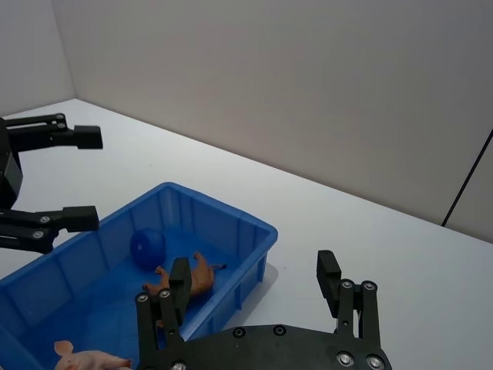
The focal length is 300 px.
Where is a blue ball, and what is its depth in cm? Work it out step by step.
Position in the image: (147, 247)
Opposite edges: (147, 228), (147, 270)
Span in pixels = 270 - 228 = 42 px
True span ≈ 5.1 cm
Distance = focal length * true span / span in pixels = 300 * 5.1 / 42 = 36.4 cm
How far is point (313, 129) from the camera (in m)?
0.53
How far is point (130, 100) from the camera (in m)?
0.76
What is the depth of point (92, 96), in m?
0.84
